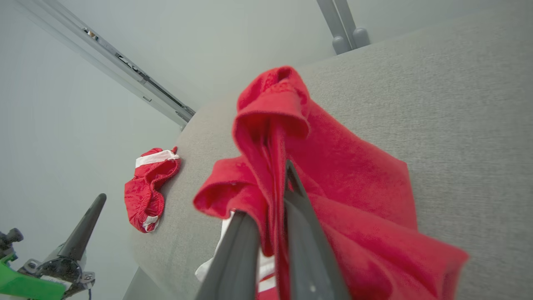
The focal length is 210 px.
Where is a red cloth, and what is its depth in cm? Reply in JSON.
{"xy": [143, 197], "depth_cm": 49.0}
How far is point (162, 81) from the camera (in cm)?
118.4
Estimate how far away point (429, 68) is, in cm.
25.2
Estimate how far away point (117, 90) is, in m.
0.887
